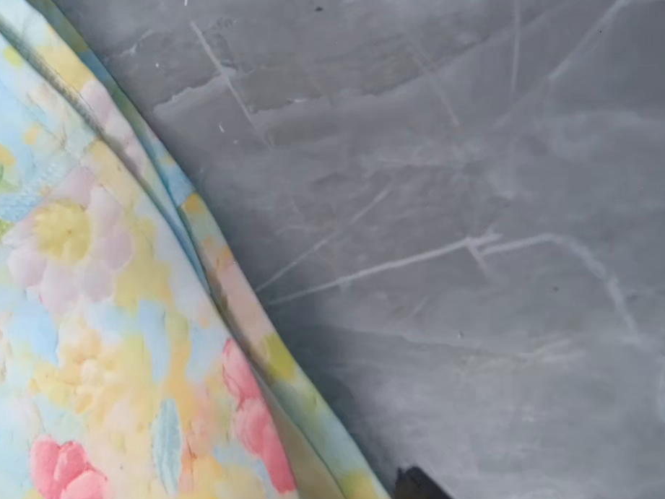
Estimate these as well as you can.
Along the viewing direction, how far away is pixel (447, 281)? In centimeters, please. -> about 16.9 centimeters
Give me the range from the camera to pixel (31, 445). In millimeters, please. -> about 166 millimeters
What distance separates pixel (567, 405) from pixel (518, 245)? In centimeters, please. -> about 4.5 centimeters
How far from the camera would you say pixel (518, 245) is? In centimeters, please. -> about 16.9 centimeters
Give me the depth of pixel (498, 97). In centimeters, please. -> about 16.7 centimeters
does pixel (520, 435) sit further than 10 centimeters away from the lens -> yes
